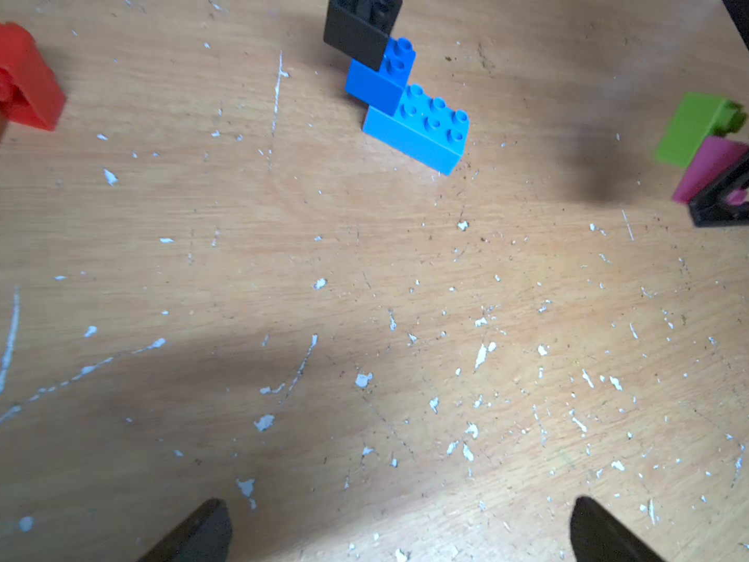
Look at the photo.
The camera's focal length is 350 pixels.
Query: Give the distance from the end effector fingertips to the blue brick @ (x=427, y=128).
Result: 198 millimetres
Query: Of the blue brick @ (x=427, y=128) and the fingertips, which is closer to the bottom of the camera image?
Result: the fingertips
